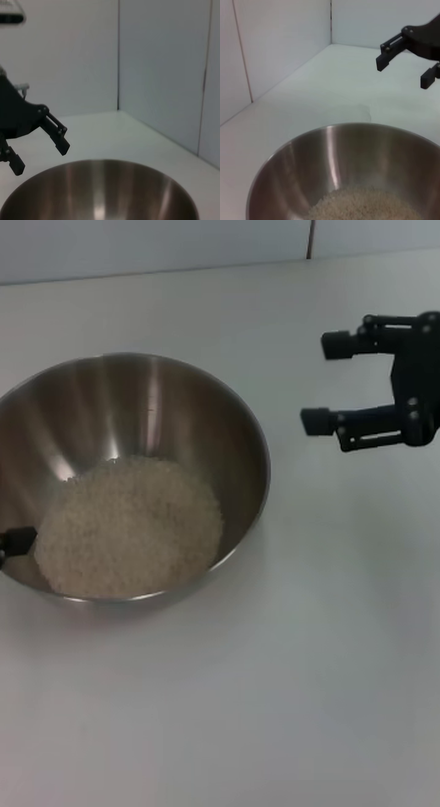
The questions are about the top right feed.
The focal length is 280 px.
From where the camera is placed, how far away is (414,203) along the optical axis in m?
0.343

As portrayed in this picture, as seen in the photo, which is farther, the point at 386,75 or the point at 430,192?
the point at 386,75

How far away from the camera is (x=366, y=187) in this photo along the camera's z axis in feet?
1.218

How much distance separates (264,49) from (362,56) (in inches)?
12.32

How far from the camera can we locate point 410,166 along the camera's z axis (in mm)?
348

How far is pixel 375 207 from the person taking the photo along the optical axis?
35.1cm

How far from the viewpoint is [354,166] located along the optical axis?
1.216 feet

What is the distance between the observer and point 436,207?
0.321 metres

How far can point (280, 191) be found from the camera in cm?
31.3

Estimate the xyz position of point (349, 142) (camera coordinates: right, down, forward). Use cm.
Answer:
(2.6, 4.3, 36.4)

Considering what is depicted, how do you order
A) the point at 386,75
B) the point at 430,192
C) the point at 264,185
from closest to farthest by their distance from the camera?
the point at 264,185, the point at 430,192, the point at 386,75

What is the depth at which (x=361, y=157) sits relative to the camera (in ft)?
1.210

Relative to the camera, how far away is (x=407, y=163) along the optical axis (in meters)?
0.350

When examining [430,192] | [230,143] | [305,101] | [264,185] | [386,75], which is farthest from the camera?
[386,75]

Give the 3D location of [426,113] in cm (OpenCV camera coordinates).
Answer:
(18.5, 0.7, 53.5)

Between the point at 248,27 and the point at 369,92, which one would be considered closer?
the point at 248,27

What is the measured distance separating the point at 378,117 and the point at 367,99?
0.071m

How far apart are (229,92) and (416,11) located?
0.522m

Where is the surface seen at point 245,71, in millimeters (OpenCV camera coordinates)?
(-162, -75, 544)

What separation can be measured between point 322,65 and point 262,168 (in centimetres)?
48.9

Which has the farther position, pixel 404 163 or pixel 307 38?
pixel 307 38

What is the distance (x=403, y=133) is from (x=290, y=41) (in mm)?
408

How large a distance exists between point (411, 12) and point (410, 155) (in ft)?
1.722
